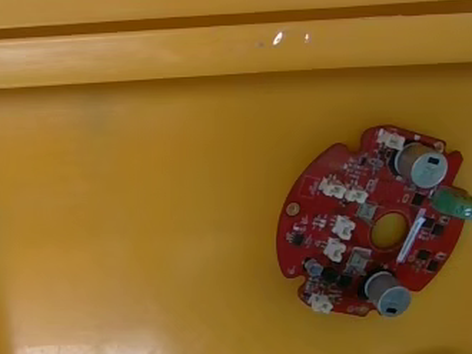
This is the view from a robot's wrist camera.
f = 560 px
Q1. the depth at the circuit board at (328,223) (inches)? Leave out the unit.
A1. 9.8

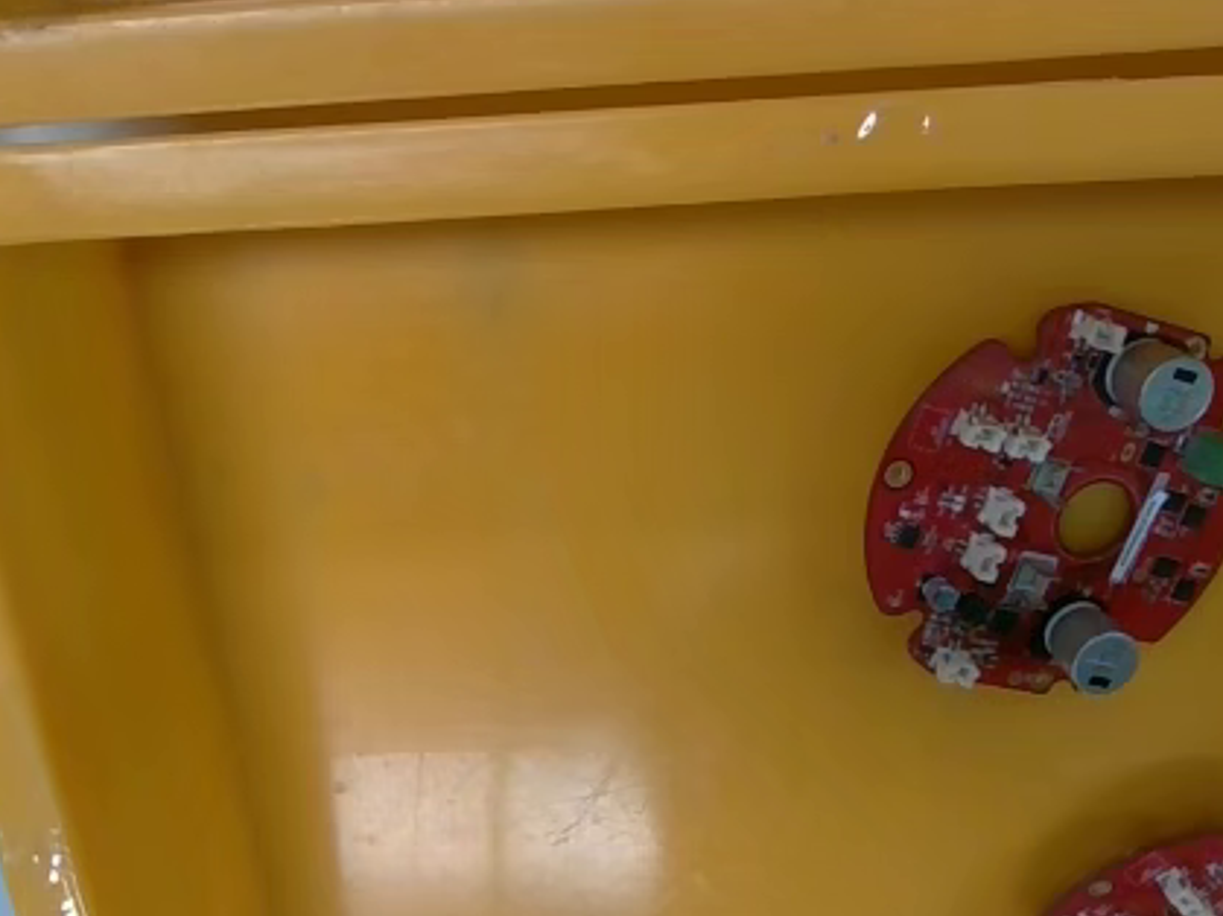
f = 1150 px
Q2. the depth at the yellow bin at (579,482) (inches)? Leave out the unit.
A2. 10.3

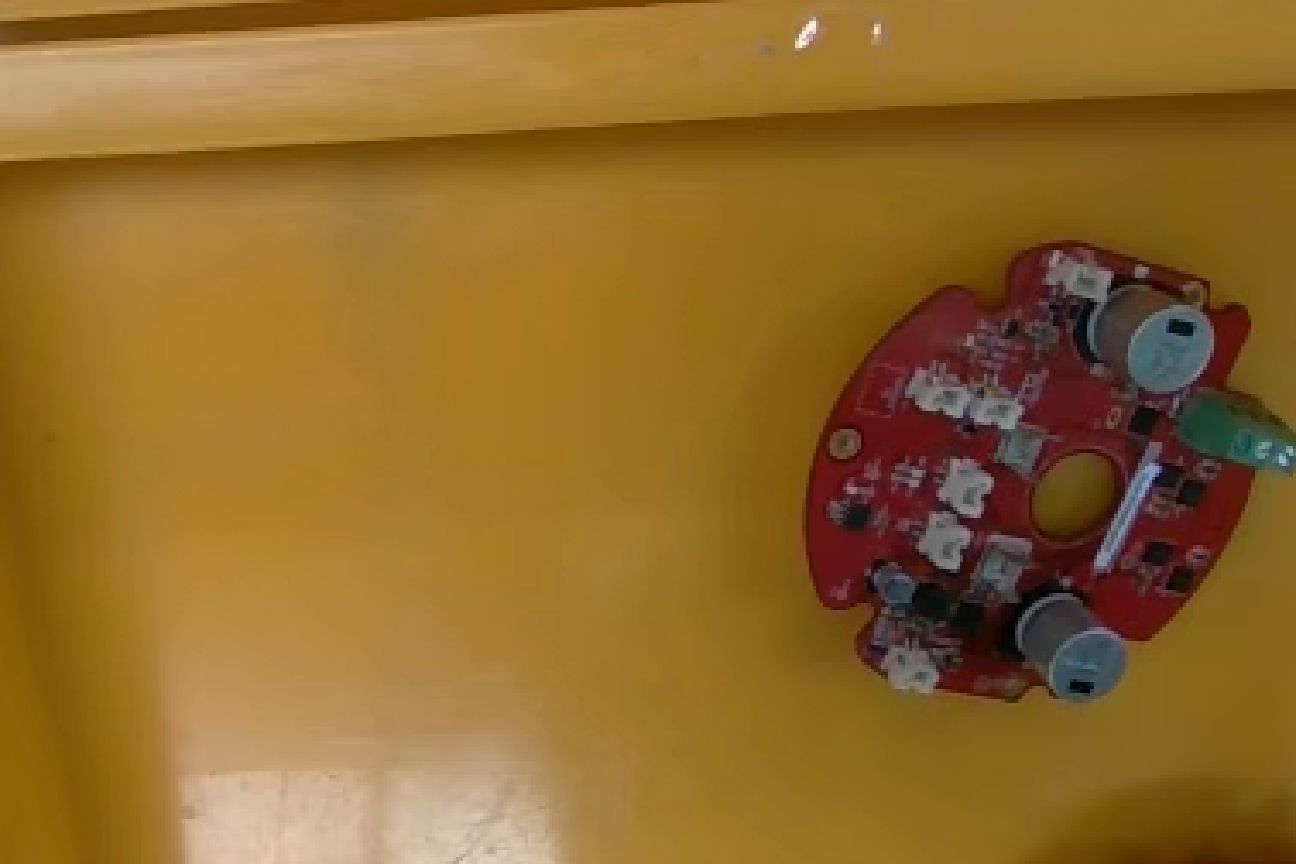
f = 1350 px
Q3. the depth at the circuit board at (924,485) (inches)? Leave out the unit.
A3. 9.8

